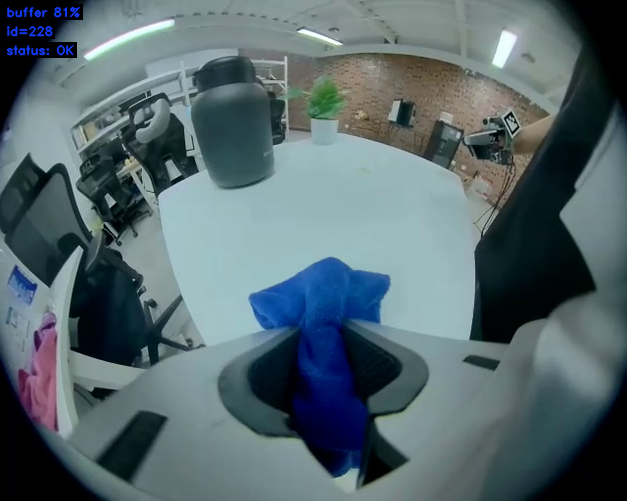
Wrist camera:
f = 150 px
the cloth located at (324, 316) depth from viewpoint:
3.7 inches.
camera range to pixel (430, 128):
86.6 inches.
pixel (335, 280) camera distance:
4.1 inches.
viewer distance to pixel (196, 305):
4.4 inches.
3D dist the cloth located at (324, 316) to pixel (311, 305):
0.5 inches.
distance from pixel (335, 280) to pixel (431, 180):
17.3 inches.
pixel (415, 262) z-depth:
6.0 inches.
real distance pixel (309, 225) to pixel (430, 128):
162.6 inches.
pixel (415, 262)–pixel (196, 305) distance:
9.2 inches.
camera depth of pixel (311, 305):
3.8 inches.
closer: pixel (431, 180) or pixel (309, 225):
Pixel (309, 225).
